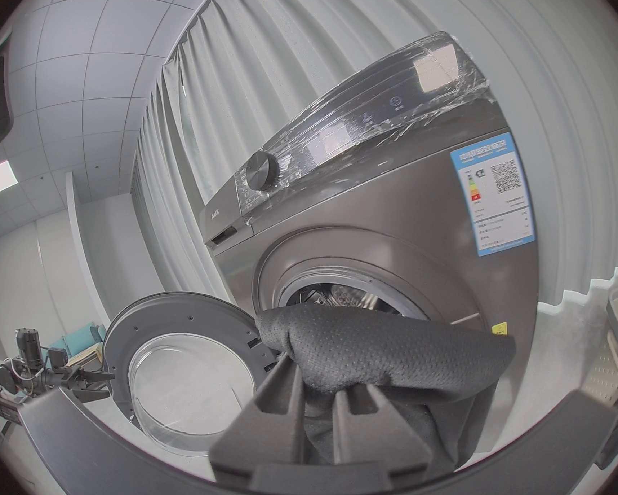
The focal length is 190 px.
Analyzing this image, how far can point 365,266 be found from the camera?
0.804ft

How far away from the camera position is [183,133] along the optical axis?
1.171 meters

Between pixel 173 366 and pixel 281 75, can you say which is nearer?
pixel 173 366

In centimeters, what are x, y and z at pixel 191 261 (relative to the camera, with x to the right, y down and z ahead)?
(-104.4, 12.4, 151.4)

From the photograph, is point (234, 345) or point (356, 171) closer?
point (356, 171)

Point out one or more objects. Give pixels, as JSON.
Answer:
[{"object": "black garment", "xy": [387, 350]}]

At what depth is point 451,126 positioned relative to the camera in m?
0.128

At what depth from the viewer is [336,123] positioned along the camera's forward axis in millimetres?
187

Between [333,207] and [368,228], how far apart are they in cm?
5.2

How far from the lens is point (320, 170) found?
0.703 feet

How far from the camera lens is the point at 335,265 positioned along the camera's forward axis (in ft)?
0.899

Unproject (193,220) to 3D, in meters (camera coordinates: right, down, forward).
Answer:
(-0.882, -0.204, 1.294)

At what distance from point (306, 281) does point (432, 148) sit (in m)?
0.251

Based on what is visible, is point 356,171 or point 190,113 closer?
point 356,171

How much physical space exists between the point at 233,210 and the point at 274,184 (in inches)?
4.86

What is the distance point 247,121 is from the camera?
91.6 centimetres

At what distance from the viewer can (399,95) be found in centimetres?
13.9

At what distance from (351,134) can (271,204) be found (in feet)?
0.510
